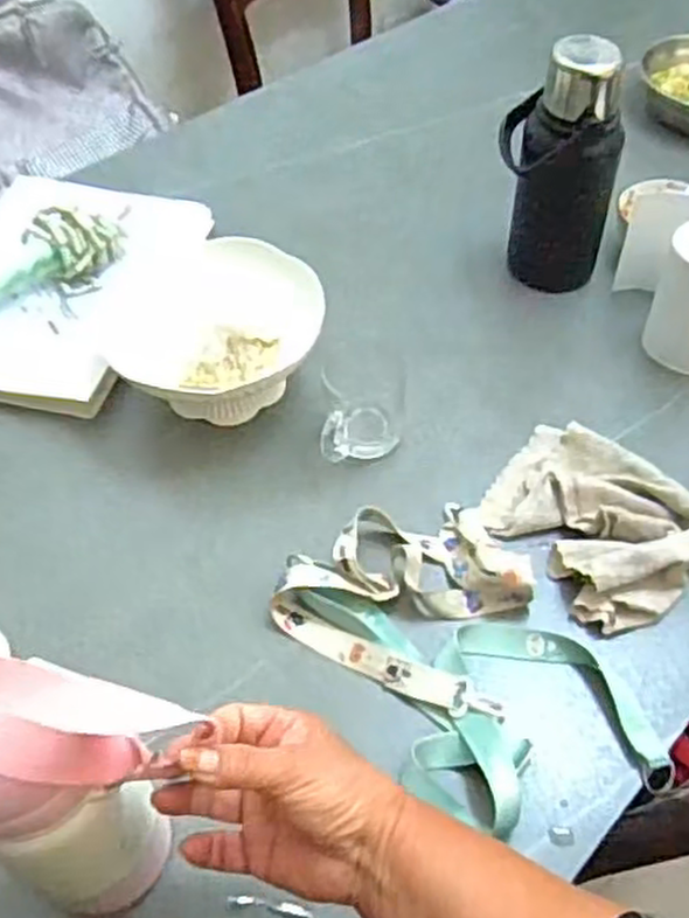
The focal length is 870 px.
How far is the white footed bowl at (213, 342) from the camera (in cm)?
80.7
